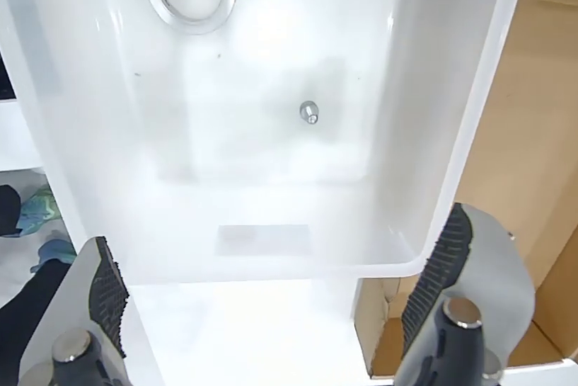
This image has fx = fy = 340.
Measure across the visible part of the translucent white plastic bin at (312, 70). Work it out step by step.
Real size ≈ 19.3 cm
Opposite edges: (8, 70), (494, 70)
Apparent size = 494 - 8 = 486 px
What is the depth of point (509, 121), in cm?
25.0
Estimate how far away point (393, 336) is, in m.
0.353
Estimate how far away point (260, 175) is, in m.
0.266
